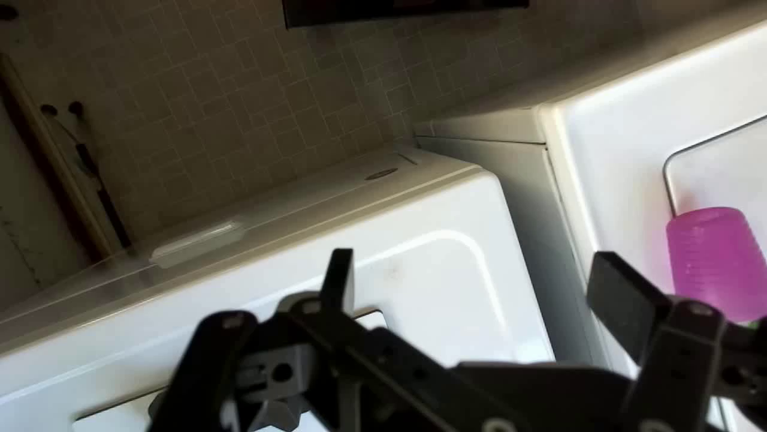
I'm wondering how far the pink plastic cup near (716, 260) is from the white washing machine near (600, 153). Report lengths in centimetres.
12.9
